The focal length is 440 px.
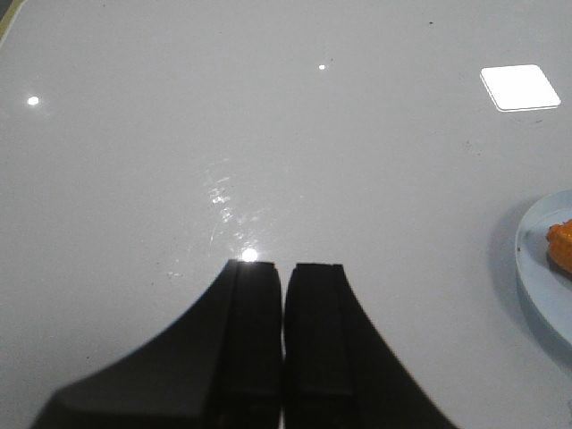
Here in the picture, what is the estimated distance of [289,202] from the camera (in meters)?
0.447

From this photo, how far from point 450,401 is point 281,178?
25.4 cm

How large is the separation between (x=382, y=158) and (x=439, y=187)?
2.61 inches

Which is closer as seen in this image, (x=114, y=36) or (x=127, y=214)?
(x=127, y=214)

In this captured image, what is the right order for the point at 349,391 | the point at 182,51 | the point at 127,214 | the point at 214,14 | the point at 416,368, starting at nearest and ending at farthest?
1. the point at 349,391
2. the point at 416,368
3. the point at 127,214
4. the point at 182,51
5. the point at 214,14

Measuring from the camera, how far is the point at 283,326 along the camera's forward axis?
0.315ft

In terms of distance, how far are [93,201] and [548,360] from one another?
1.438 feet

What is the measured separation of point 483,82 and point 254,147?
0.298 m

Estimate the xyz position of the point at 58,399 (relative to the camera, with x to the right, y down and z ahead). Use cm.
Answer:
(-3.1, 2.8, 6.0)

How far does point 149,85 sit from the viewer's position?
0.569m

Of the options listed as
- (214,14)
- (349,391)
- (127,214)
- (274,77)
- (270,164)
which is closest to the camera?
(349,391)

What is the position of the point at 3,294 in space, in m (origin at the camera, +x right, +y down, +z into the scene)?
(-0.255, 0.090, 0.397)

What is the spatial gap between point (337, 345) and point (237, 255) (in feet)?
1.100

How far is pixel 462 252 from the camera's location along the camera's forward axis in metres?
0.406

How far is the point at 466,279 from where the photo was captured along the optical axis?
390 mm

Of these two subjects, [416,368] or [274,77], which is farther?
[274,77]

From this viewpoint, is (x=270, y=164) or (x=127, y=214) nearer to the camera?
(x=127, y=214)

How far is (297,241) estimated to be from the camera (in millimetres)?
419

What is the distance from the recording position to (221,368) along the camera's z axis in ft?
0.247

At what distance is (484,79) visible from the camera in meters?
0.552

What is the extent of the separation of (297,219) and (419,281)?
0.127 m

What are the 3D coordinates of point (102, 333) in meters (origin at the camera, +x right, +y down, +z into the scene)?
(-0.155, 0.117, 0.371)

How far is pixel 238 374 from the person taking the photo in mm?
76
